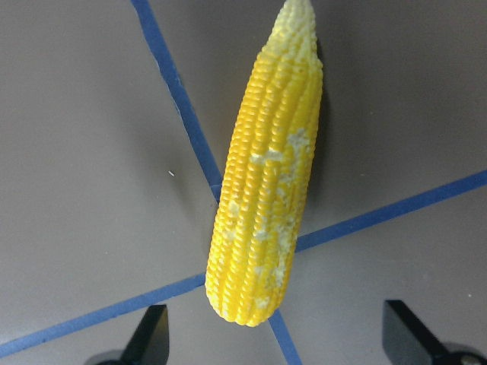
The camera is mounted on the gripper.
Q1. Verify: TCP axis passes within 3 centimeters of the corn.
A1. No

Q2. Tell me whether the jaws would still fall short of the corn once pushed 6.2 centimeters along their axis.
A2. No

